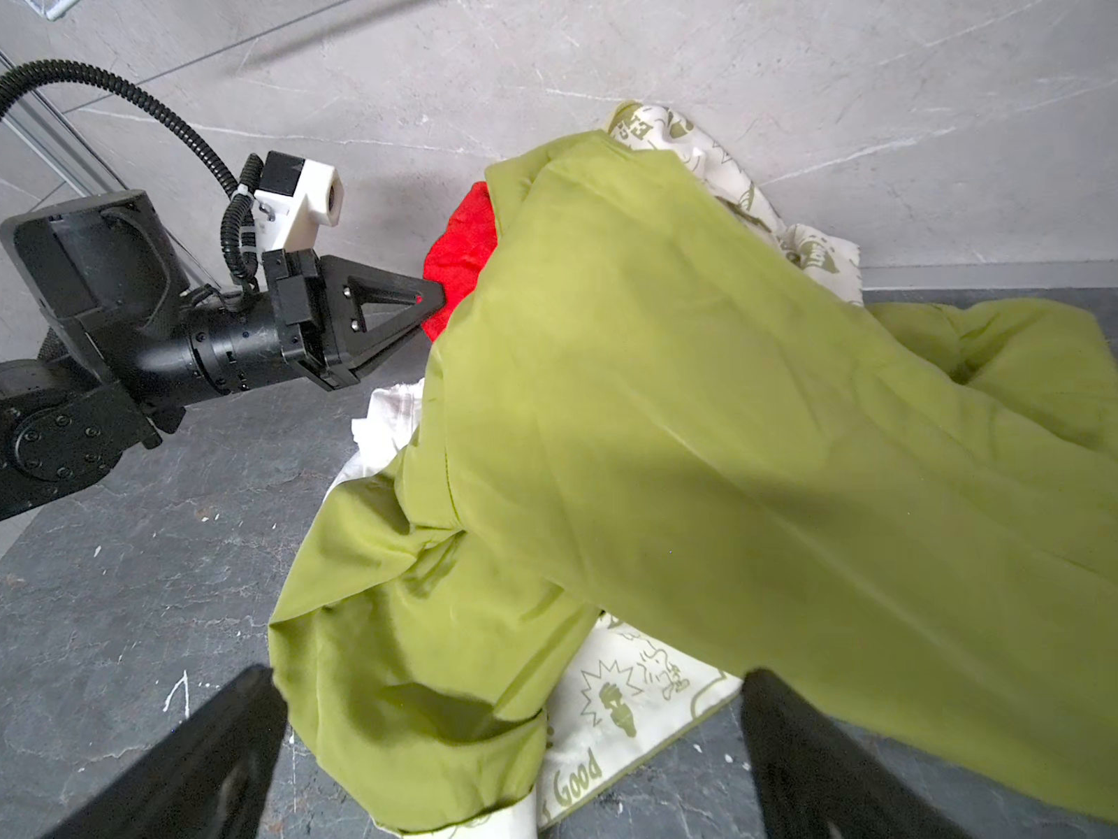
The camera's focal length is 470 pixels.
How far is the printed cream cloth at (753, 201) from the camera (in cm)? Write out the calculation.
Actual size: about 17.4 cm
Edges: (618, 106), (860, 277)
Apparent size = sqrt((860 - 618)^2 + (277 - 106)^2) = 296 px
Depth = focal length * actual size / apparent size = 470 * 17.4 / 296 = 27.6 cm
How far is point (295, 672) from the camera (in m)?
0.247
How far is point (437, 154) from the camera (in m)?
0.409
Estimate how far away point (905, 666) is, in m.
0.173
